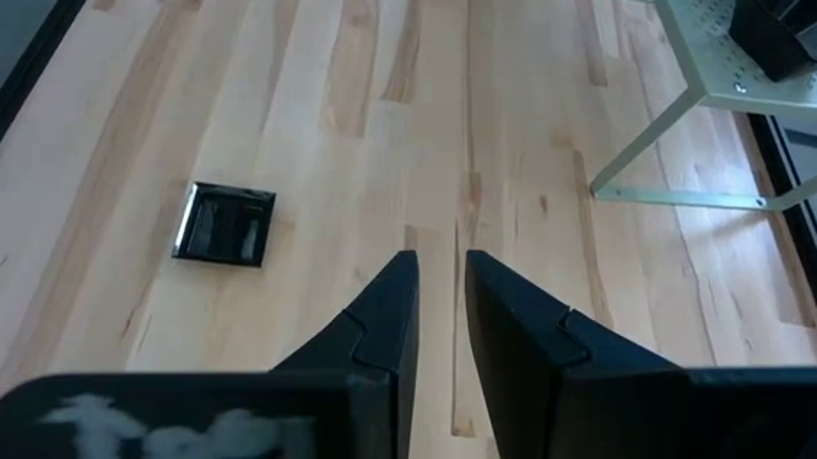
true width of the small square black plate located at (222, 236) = 2.4 inches
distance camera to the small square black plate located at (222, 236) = 13.7 inches
